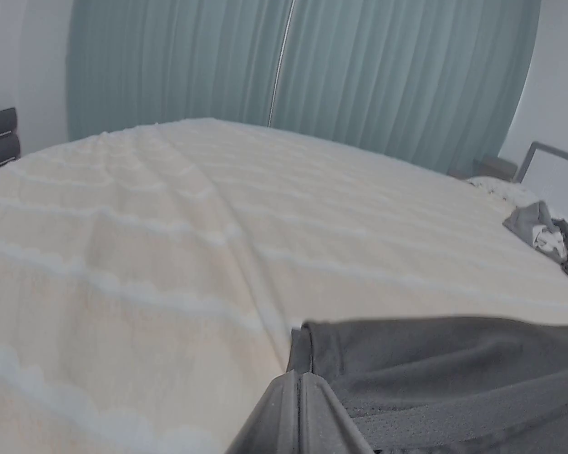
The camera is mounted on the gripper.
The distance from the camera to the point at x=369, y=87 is 1.361 m.
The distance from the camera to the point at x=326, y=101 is 1.420 m.
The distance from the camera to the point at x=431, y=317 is 0.146 m.
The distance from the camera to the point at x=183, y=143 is 0.521 m.
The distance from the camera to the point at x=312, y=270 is 0.181 m.
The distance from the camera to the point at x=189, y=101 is 1.459 m.
